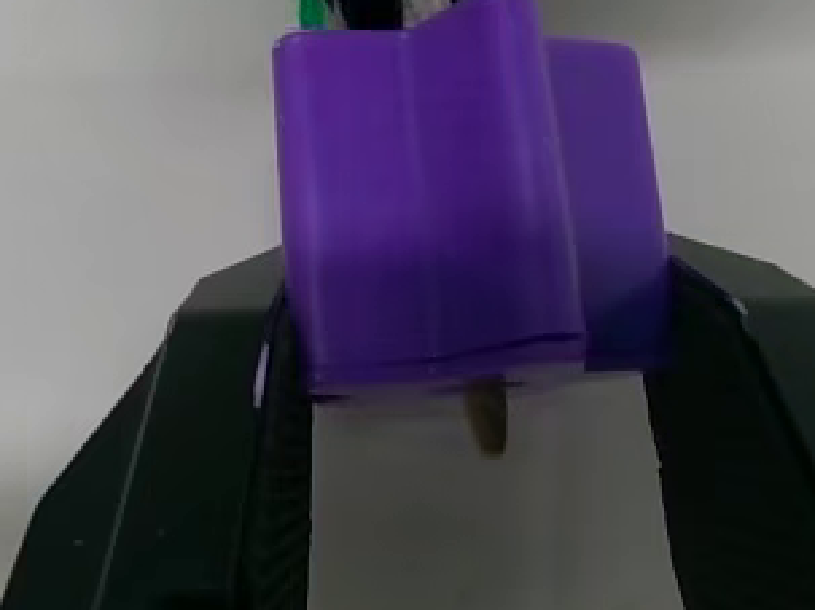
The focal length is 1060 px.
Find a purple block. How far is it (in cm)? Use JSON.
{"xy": [469, 186], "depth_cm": 7.8}
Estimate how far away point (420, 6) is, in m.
0.088
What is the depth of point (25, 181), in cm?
11.1
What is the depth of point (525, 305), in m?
0.073
